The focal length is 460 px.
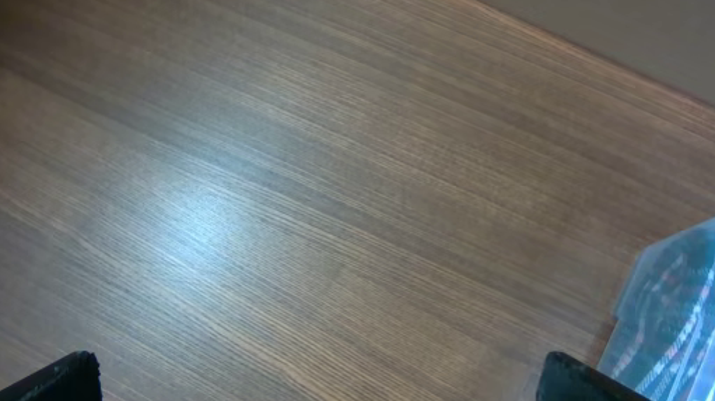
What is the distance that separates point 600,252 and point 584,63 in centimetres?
17.6

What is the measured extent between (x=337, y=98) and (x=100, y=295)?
10.28 inches

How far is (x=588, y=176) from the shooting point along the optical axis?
1.323ft

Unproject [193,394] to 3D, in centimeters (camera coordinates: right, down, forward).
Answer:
(-12.5, 14.8, 33.2)

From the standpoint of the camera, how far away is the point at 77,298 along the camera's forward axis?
13.62 inches

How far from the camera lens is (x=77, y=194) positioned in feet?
1.216

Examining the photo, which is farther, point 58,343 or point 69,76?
point 69,76

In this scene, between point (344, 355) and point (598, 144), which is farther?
point (598, 144)

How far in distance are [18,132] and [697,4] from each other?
2.081ft

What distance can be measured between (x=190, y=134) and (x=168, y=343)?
0.582ft

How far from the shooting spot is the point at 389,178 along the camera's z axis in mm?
392

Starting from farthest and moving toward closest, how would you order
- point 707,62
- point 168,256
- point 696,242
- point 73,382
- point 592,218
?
point 707,62 > point 592,218 > point 168,256 > point 696,242 > point 73,382

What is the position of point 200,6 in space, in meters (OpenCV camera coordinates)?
(-0.152, -0.188, 0.432)

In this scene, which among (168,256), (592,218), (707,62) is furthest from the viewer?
(707,62)

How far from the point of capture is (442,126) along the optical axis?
0.409 m

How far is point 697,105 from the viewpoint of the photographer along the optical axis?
0.428 metres

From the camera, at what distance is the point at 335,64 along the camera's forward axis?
421 millimetres

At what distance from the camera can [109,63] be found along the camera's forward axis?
0.409 metres

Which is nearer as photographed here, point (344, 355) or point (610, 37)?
point (344, 355)

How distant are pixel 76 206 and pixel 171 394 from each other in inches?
6.99

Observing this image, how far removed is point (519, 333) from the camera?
36.1 centimetres

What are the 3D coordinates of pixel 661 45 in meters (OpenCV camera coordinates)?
(0.276, -0.142, 0.438)

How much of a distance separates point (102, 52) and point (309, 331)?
0.322 m
